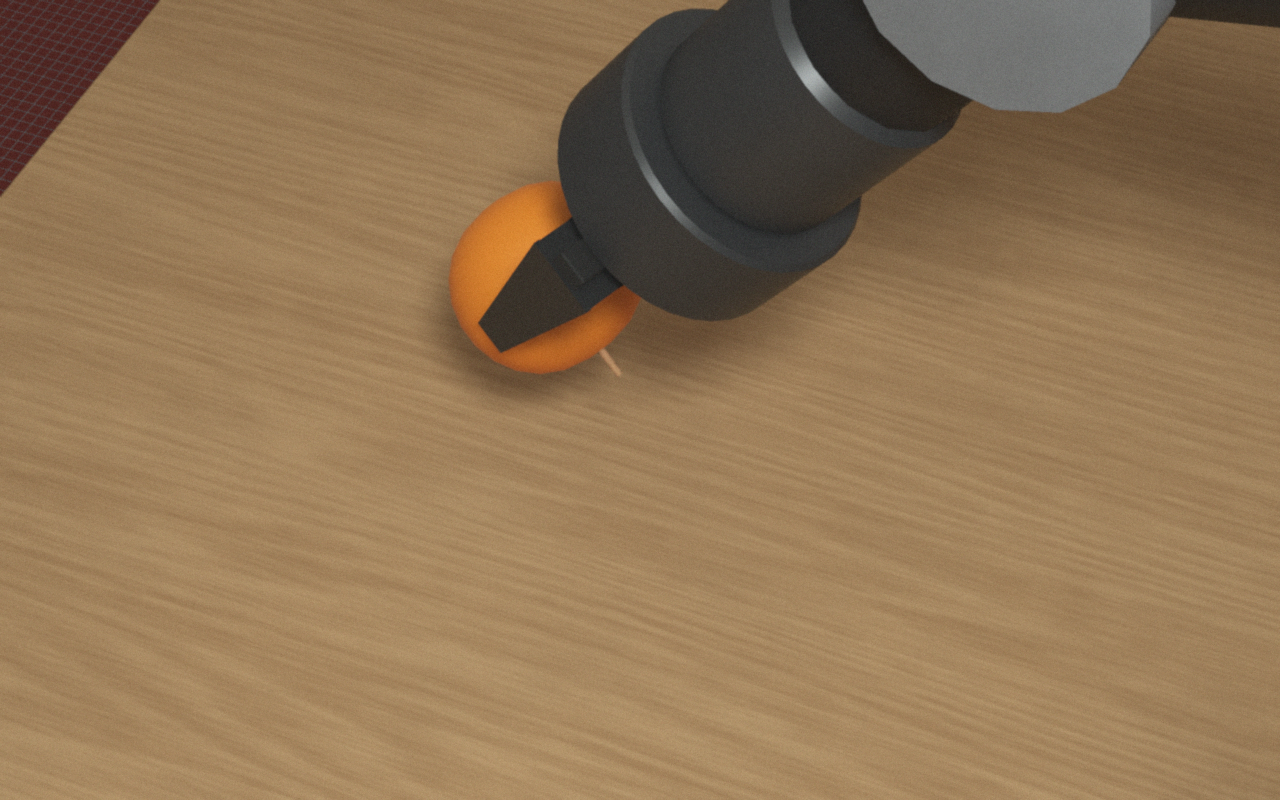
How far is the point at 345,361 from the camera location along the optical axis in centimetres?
70.7

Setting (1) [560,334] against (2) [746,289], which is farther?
(1) [560,334]

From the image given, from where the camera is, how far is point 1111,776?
0.61 meters

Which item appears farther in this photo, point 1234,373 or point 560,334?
point 1234,373

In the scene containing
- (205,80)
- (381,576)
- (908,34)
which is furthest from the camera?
(205,80)

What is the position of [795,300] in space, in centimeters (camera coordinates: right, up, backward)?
(5.9, 3.8, -73.2)

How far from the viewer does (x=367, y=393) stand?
0.70 metres

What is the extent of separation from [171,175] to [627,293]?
25.0cm

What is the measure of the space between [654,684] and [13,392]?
258mm

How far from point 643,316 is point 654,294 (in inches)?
7.36

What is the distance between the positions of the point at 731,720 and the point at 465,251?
17.2 centimetres

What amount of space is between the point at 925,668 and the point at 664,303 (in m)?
0.17

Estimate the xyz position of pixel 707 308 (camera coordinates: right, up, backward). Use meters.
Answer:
(0.019, 0.026, -0.542)

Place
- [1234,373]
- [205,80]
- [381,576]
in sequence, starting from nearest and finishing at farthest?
[381,576] → [1234,373] → [205,80]

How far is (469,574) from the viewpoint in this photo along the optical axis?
0.65 meters

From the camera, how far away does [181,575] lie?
25.47 inches

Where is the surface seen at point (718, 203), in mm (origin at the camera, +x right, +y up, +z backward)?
(21, 52, -515)

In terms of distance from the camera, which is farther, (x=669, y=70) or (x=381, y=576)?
(x=381, y=576)

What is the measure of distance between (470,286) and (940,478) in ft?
0.62

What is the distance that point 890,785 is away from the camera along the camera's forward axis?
60.5 centimetres

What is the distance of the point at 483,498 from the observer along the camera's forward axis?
2.199 feet

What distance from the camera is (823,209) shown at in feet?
1.69

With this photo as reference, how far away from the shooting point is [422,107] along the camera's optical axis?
79.4cm
